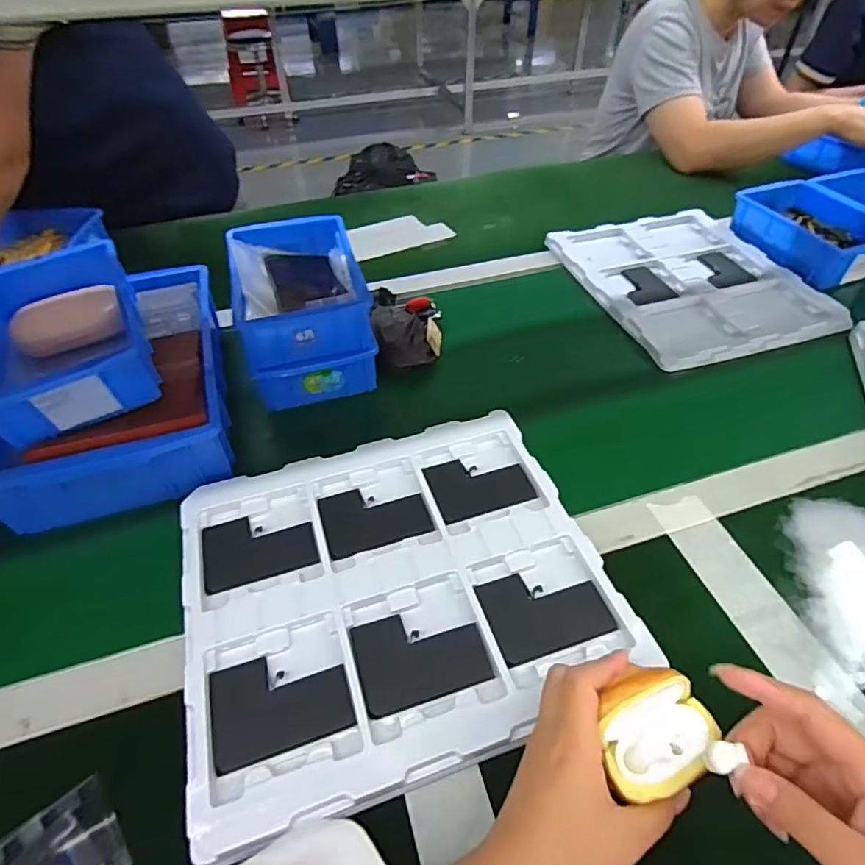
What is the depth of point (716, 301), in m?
0.746
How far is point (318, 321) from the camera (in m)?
0.568
